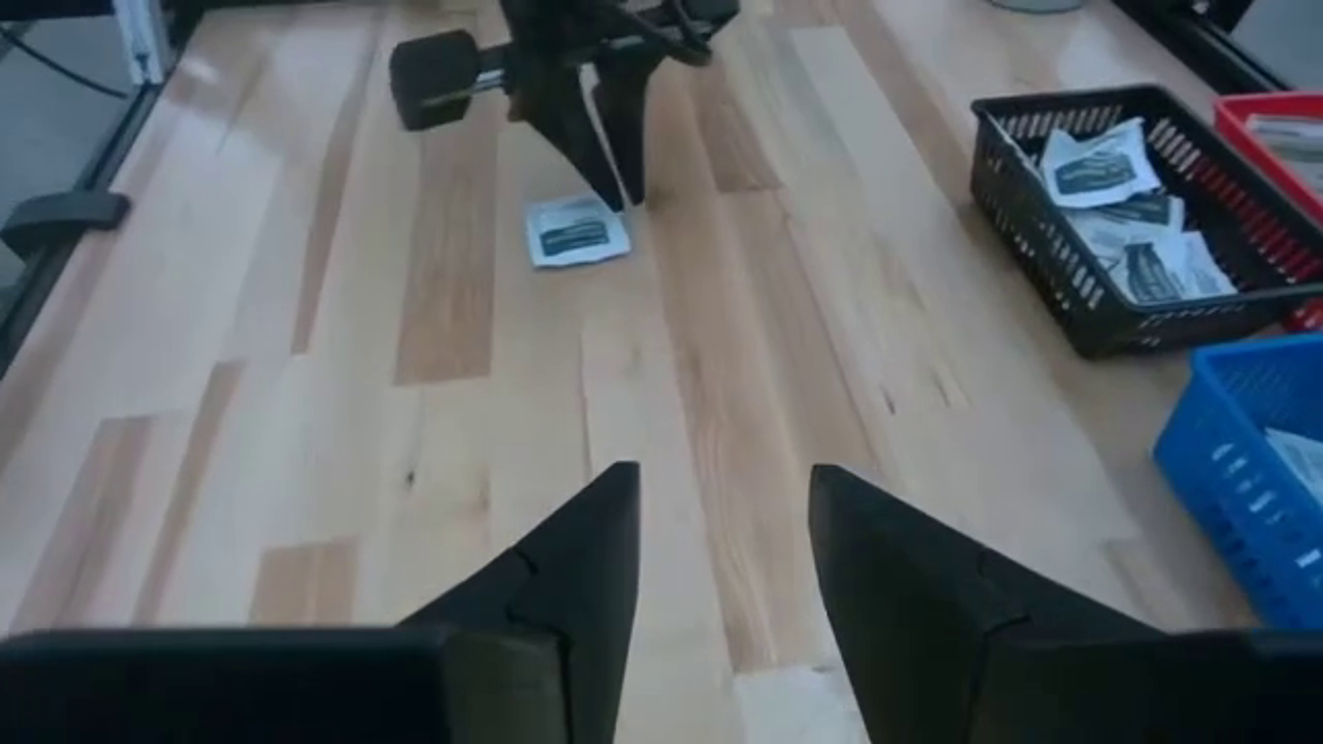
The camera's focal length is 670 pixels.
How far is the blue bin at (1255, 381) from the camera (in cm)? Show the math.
True span ≈ 8.9 cm
Opposite edges: (1238, 344), (1238, 579)
Span in pixels = 579 - 344 = 235 px
Distance = focal length · true span / span in pixels = 670 · 8.9 / 235 = 25.4 cm
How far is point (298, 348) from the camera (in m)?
0.325
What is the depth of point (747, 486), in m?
0.281
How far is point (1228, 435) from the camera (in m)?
0.240
